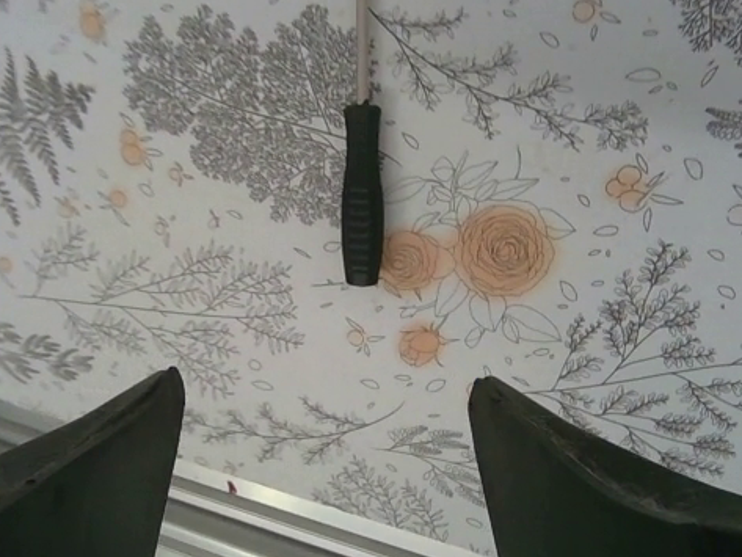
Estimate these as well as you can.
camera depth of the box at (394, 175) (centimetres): not in this picture
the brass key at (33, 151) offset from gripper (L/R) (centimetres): no brass key visible
L/R of the screwdriver at (363, 193) w.r.t. gripper: right
